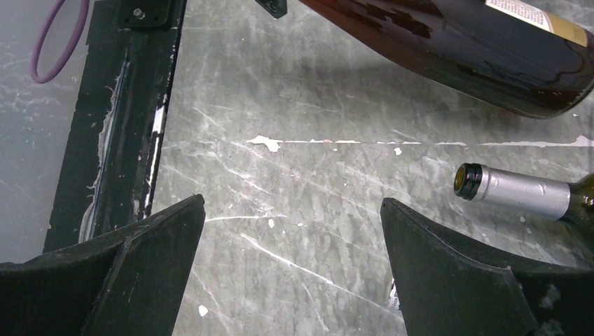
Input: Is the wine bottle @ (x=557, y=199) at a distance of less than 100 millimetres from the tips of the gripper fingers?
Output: No
